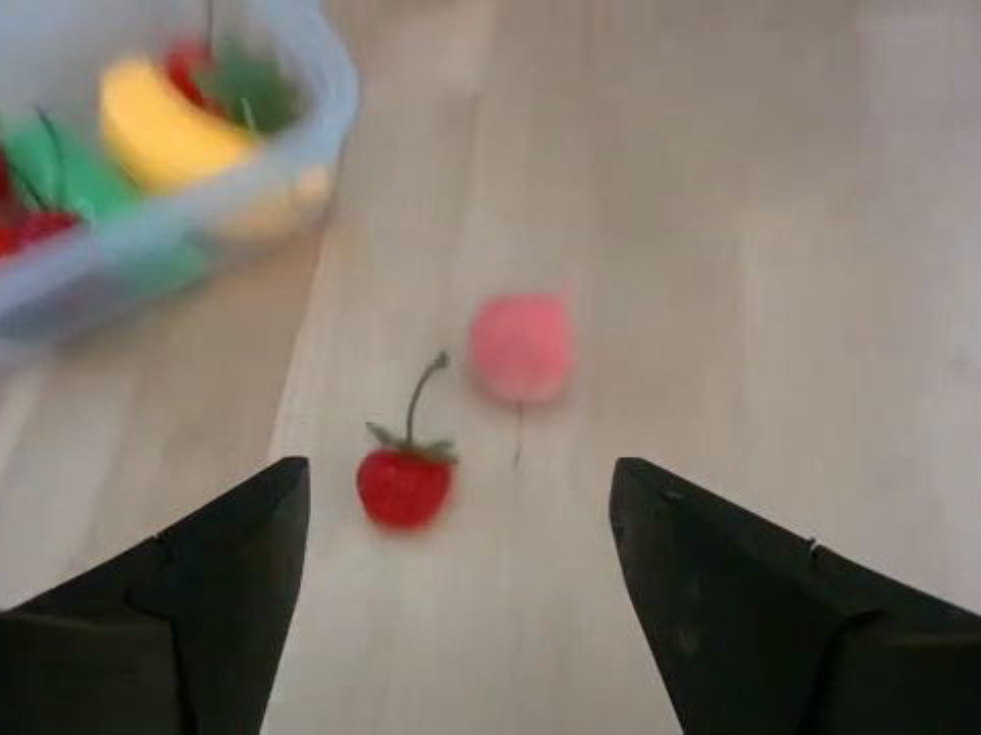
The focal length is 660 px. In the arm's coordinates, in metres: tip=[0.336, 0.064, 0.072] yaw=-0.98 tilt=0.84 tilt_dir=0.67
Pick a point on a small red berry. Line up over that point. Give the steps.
Small red berry: pixel (407, 484)
Where the gripper would land: (469, 580)
Offset right in the image: about -0.015 m
Offset up in the image: about 0.022 m
Image right, in the arm's axes = (cos(yaw), sin(yaw)) = (cos(-0.98), sin(-0.98)) = (0.557, -0.830)
Image up, in the arm's axes = (-sin(yaw), cos(yaw)) = (0.830, 0.557)
Move = offset right * image right + offset up * image up = -0.015 * (0.557, -0.830) + 0.022 * (0.830, 0.557) = (0.010, 0.025) m
Target = tip + move = (0.336, 0.064) + (0.010, 0.025) = (0.346, 0.089) m
Distance to move = sqrt(0.010^2 + 0.025^2) = 0.027 m
Already lined up (within 0.02 m)? 0.027 >= 0.02, so no
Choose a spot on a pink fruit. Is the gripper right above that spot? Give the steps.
Pink fruit: pixel (522, 350)
Where the gripper would land: (469, 580)
Offset right in the image: about 0.017 m
Offset up in the image: about 0.058 m
Image right, in the arm's axes = (cos(yaw), sin(yaw)) = (cos(-0.98), sin(-0.98)) = (0.557, -0.830)
Image up, in the arm's axes = (-sin(yaw), cos(yaw)) = (0.830, 0.557)
Move = offset right * image right + offset up * image up = 0.017 * (0.557, -0.830) + 0.058 * (0.830, 0.557) = (0.058, 0.018) m
Target = tip + move = (0.336, 0.064) + (0.058, 0.018) = (0.394, 0.082) m
Distance to move = sqrt(0.058^2 + 0.018^2) = 0.061 m
Lined up (within 0.02 m)? 0.061 >= 0.02, so no
